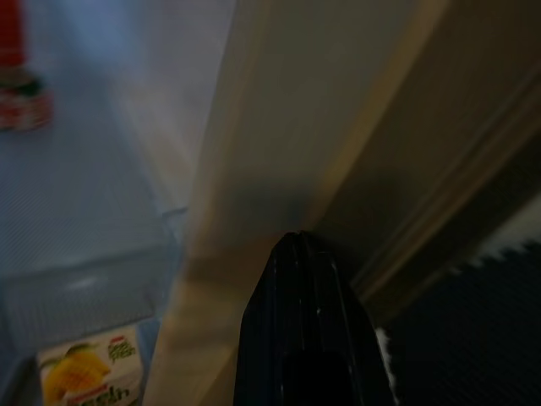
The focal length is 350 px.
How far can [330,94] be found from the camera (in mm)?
82

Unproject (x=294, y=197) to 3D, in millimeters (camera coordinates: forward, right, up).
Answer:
(95, 6, 1)

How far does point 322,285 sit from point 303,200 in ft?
0.09

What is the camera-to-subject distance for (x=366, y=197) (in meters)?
0.09

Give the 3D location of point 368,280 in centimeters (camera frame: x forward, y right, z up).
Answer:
(9.5, 2.6, -2.1)

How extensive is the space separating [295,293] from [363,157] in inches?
1.45

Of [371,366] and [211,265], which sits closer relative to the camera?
[371,366]

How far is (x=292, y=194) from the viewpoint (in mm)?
95

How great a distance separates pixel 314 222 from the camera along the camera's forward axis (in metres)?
0.10

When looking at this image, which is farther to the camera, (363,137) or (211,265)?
(211,265)

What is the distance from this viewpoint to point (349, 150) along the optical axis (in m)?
0.09

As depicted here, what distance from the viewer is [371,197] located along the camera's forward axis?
0.285 ft

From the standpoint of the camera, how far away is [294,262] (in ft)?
0.27

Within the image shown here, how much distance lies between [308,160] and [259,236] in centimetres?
2.7

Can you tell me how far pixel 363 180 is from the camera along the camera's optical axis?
0.09 metres
